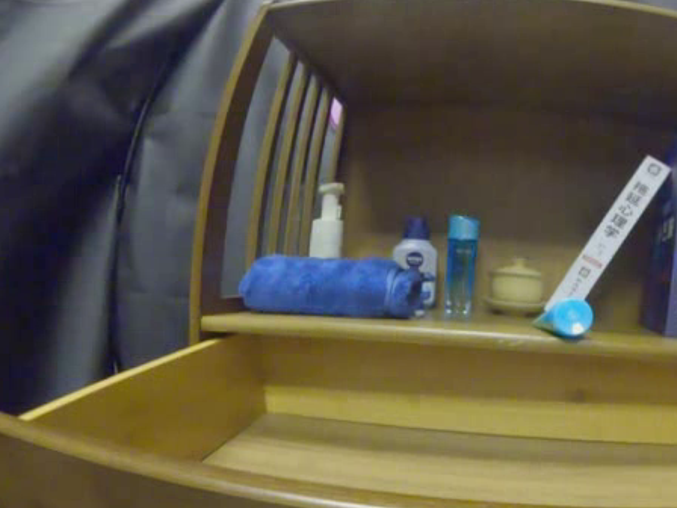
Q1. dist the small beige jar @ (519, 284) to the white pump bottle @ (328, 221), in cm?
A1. approx. 27.3 cm

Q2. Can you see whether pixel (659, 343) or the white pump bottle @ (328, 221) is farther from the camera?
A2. the white pump bottle @ (328, 221)

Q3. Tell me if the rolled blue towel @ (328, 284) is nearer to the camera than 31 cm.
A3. nope

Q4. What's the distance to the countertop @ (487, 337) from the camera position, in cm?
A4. approx. 36.3 cm

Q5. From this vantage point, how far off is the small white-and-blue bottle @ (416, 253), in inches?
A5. approx. 26.3 in

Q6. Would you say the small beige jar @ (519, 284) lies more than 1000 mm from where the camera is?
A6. nope

